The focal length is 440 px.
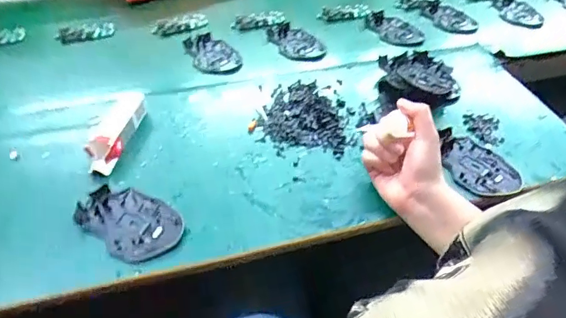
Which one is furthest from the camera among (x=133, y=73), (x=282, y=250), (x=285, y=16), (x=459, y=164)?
(x=133, y=73)

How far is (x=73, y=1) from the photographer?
84.0cm

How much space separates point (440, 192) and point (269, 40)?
1.426 ft

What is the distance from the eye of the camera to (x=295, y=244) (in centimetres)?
45.5

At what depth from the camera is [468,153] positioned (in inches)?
21.31

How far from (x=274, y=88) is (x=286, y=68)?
5.0cm

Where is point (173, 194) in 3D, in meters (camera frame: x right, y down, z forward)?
(-0.125, 0.041, 0.504)

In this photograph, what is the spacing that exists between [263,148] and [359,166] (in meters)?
0.122

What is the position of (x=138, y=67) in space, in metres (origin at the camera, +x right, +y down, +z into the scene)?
(-0.281, -0.178, 0.857)

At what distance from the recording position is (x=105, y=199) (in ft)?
1.621

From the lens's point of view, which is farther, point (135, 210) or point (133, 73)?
point (133, 73)

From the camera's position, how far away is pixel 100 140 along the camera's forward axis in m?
0.517

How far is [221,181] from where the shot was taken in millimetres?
522

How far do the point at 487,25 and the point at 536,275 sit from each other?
0.751 m

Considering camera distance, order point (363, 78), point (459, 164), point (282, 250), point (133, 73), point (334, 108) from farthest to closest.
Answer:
point (133, 73)
point (363, 78)
point (334, 108)
point (459, 164)
point (282, 250)

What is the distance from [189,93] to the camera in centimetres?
62.8

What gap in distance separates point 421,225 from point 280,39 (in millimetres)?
440

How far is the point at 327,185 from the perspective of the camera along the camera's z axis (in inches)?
20.16

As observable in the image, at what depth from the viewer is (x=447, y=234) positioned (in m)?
0.439

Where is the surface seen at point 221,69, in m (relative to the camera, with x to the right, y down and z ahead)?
(-0.096, -0.140, 0.689)

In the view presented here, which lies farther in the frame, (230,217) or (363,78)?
(363,78)

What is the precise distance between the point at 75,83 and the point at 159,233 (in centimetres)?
62.5

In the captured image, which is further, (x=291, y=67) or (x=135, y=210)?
(x=291, y=67)
